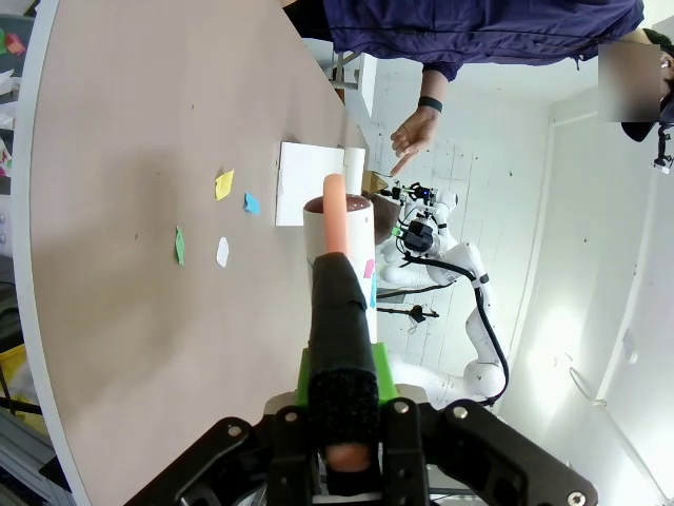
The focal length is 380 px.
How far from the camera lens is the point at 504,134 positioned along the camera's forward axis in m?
3.785

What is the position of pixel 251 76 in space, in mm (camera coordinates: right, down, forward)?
(-84, -177, 305)

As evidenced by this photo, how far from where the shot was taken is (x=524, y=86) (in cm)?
332.7

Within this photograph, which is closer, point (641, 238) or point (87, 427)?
point (87, 427)

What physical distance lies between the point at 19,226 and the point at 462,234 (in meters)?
4.248

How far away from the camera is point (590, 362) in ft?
8.297

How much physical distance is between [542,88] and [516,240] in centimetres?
171.4

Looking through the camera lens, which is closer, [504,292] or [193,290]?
[193,290]

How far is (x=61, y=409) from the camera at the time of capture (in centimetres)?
13.5

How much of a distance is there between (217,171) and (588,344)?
3.196m

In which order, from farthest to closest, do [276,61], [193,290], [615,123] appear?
[615,123] > [276,61] > [193,290]

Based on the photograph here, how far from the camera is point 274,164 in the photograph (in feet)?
1.377

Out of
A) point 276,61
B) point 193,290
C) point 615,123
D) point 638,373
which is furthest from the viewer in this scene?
point 615,123

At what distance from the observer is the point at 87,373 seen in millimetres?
156

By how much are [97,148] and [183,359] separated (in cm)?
17.0

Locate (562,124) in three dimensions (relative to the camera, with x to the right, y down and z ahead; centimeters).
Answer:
(233.2, -157.4, 338.7)

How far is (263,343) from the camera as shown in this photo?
470 millimetres

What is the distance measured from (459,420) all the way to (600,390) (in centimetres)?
298.3

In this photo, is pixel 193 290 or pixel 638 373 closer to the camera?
pixel 193 290

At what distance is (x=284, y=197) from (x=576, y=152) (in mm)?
3679

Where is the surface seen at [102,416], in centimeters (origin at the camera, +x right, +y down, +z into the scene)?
(-13.0, 7.8, 16.6)

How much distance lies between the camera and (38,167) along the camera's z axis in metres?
0.111

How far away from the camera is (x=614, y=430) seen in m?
2.003
